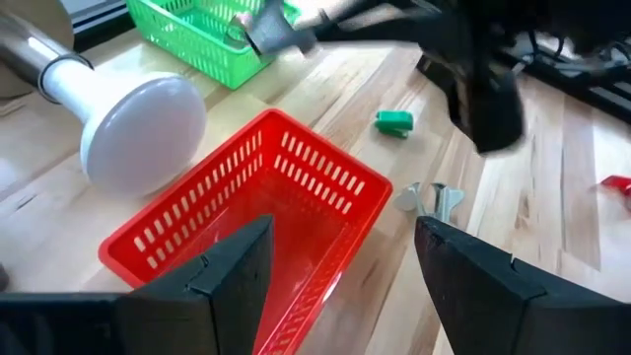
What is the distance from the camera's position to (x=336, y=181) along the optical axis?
25.3 centimetres

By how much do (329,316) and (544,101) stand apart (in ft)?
1.518

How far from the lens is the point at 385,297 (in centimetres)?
24.3

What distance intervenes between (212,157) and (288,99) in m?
0.159

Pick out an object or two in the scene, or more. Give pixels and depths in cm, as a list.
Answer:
- silver stapler remover [441, 203]: 28.2 cm
- red basket [266, 197]: 26.8 cm

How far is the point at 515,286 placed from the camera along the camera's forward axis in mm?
62

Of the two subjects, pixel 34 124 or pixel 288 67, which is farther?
pixel 288 67

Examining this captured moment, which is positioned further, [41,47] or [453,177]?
[453,177]

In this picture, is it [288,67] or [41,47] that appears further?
[288,67]

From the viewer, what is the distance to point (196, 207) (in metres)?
0.219

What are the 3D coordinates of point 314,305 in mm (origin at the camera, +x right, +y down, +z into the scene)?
(-2, 69, 176)

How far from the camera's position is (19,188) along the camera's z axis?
228 millimetres

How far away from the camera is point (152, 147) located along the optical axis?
8.28 inches

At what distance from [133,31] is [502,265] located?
41.7 cm

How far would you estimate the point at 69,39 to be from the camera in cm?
27.9

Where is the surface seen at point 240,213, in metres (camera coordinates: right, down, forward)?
(-0.062, 0.027, 0.254)

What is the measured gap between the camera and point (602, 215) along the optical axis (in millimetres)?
354
